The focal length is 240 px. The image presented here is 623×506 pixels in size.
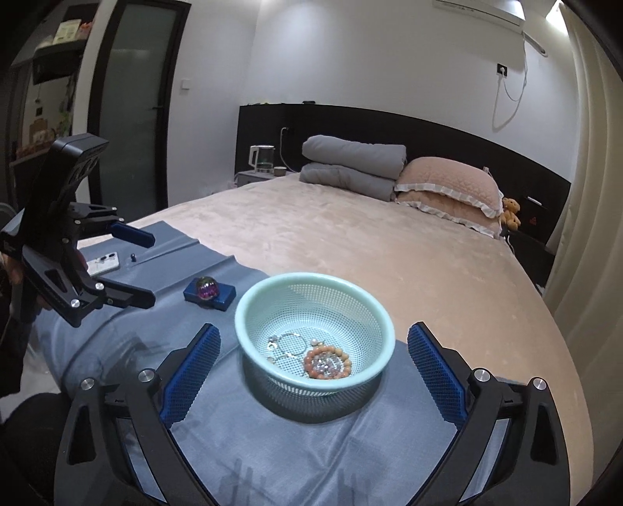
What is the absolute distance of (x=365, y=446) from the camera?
0.684 ft

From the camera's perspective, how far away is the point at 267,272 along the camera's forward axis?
49.5 cm

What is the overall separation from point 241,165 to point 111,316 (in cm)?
218.4

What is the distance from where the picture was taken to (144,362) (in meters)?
0.257

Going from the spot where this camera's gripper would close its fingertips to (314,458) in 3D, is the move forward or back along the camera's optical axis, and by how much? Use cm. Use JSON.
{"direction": "forward", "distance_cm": 6.4}

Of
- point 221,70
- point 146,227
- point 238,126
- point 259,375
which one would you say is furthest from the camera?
point 238,126

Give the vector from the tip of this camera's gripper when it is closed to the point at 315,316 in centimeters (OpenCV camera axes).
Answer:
(0.8, 6.0, 26.5)

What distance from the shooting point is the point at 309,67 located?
1.557 m

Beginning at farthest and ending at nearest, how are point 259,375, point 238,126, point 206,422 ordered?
1. point 238,126
2. point 259,375
3. point 206,422

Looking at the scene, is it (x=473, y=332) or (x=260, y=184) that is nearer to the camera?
(x=473, y=332)

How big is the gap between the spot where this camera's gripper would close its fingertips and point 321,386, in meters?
0.119

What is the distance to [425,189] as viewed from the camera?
119.2cm

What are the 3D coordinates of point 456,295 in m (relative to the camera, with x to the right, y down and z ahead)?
(0.355, 0.088, 0.501)

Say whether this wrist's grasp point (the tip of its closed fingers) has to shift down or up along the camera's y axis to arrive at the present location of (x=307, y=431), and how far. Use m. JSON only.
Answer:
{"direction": "down", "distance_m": 0.164}

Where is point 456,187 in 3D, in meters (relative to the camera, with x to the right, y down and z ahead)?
(0.796, -0.392, 1.090)

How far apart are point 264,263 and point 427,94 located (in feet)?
5.470

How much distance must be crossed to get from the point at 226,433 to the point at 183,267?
370 mm

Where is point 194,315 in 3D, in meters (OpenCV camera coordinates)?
(-0.195, 0.095, 0.363)

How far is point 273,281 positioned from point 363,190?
1.099 meters

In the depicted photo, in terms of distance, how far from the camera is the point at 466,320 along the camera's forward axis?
0.420 m

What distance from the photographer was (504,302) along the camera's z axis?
19.27 inches

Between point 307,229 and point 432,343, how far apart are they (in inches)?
26.05

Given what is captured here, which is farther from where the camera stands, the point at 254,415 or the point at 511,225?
the point at 511,225

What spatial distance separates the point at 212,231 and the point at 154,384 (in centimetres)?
64.7

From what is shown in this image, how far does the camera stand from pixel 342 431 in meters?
0.228

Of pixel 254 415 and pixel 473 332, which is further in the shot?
pixel 473 332

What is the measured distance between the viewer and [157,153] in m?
1.456
